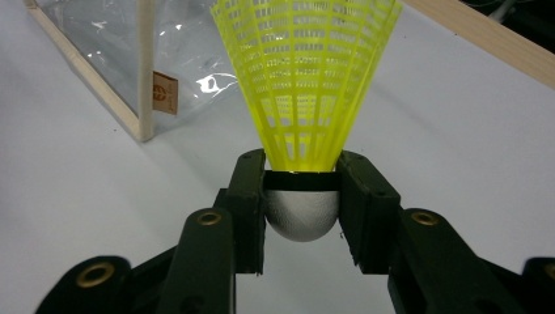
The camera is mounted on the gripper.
Q1. If a ripple spread out evenly in all directions from the camera, which object would it pass first, the brown label located at [164, 90] or the yellow shuttlecock located at [305, 46]?
A1. the yellow shuttlecock

Q2. Would a stick that only spans the distance from the camera to the brown label located at [164, 90] be long enough to touch the yellow shuttlecock located at [305, 46] from the camera?
A2. yes

Q3. If a robot mixed up left and right and fetched what it thought was the right one of the brown label located at [164, 90] and the yellow shuttlecock located at [305, 46] in this image, which would it bring, the yellow shuttlecock located at [305, 46] or the brown label located at [164, 90]?
A3. the brown label

